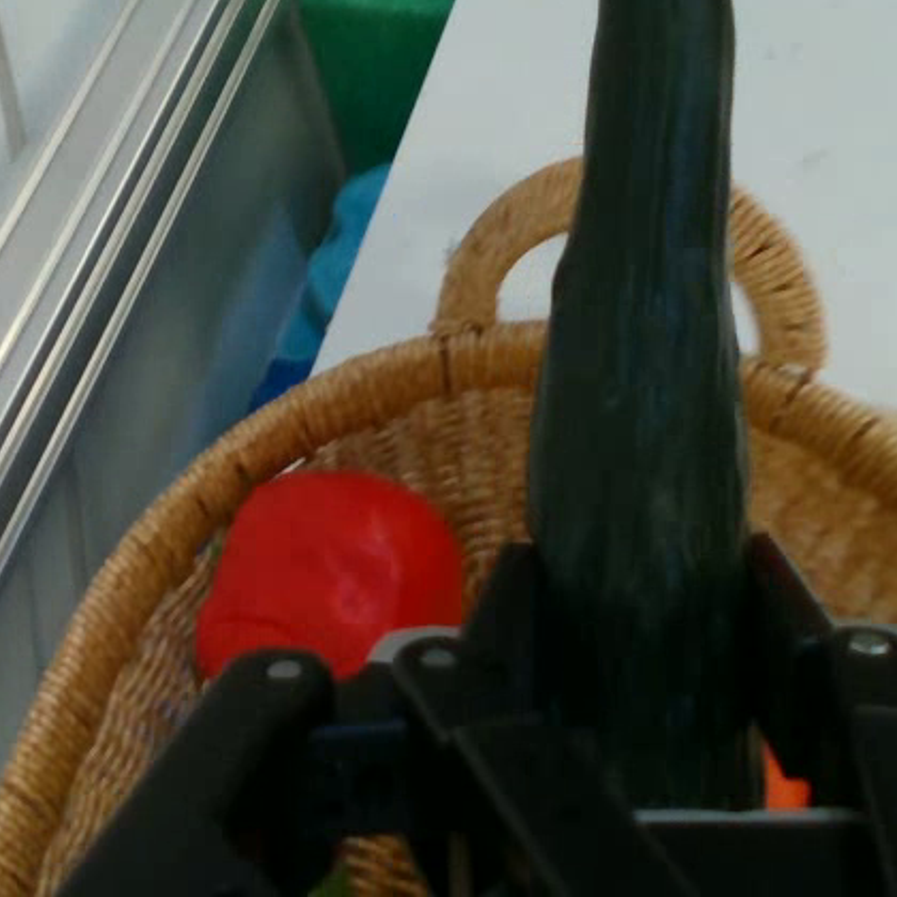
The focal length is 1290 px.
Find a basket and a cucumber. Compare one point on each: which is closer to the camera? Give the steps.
Basket: at (893, 539), depth: about 34.9 cm
Cucumber: at (637, 492), depth: about 16.4 cm
Compare the depths: 16.4 < 34.9
Closer: cucumber
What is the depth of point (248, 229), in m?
0.839
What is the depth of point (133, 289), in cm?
60.7
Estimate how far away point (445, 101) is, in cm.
55.7
